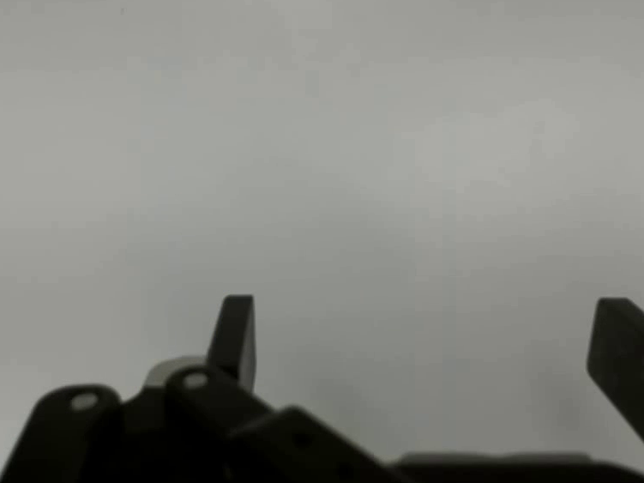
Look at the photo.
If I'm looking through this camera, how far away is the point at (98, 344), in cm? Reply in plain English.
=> The z-distance from the camera to the point at (98, 344) is 32.9 cm.
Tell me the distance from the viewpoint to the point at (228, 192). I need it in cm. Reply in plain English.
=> From the look of it, the point at (228, 192) is 31.4 cm from the camera.
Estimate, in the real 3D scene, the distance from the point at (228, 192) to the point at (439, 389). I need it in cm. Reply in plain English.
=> The point at (439, 389) lies at a distance from the point at (228, 192) of about 13.8 cm.
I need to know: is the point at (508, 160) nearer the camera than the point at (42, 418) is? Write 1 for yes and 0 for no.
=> 0
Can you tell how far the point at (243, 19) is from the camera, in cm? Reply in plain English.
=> The range from the camera to the point at (243, 19) is 31.7 cm.
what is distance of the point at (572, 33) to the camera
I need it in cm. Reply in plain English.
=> The point at (572, 33) is at a depth of 27.7 cm.
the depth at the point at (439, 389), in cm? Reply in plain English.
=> In camera coordinates, the point at (439, 389) has a depth of 28.4 cm.
